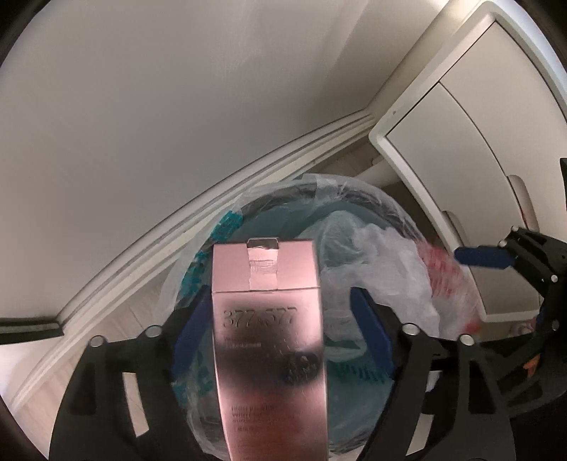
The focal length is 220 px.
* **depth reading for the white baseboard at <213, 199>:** 35.8 cm
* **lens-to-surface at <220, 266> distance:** 11.0 cm
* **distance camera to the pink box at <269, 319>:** 9.9 cm
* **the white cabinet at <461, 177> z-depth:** 18.7 cm
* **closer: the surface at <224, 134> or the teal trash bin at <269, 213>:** the teal trash bin at <269, 213>
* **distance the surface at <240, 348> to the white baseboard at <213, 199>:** 30.2 cm
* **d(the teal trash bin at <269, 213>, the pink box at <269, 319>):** 8.0 cm
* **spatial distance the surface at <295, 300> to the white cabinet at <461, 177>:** 24.1 cm
